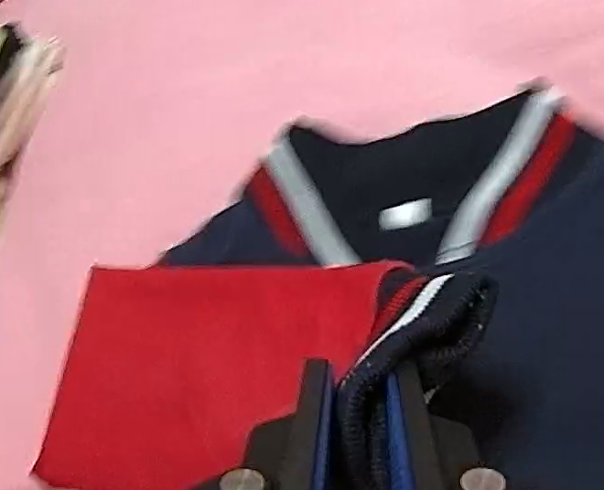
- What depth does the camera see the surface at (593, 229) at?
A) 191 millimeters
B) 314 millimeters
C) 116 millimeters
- A) 191 millimeters
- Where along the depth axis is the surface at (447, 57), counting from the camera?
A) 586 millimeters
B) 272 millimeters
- B) 272 millimeters
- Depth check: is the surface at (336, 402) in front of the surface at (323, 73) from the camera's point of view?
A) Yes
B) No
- A) Yes
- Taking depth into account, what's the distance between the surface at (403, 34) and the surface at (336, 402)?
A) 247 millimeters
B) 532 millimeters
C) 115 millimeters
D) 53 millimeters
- A) 247 millimeters
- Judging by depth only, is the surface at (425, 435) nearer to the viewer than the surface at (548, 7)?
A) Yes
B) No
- A) Yes
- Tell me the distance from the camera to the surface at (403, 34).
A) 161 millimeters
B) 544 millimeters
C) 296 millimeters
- C) 296 millimeters
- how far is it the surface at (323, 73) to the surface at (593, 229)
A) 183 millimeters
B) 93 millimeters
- A) 183 millimeters
